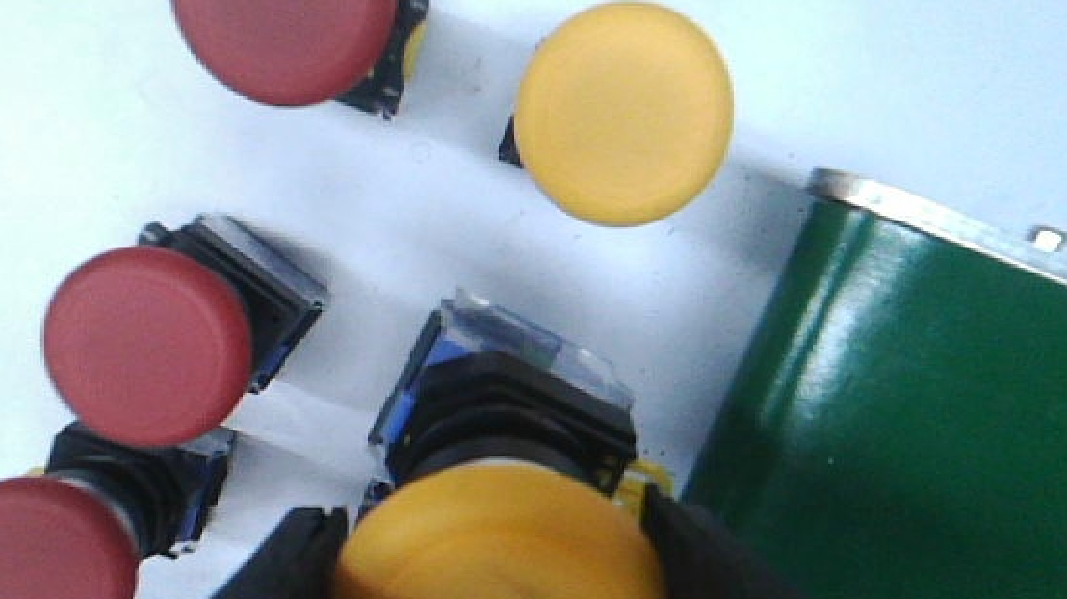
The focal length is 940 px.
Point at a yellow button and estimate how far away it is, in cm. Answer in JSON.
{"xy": [624, 108], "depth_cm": 16.6}
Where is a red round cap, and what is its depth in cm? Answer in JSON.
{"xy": [149, 338], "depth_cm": 17.6}
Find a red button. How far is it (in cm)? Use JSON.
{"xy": [37, 555], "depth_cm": 18.5}
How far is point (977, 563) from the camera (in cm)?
19.0
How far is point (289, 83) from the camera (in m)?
0.167
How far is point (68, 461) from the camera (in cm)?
21.8
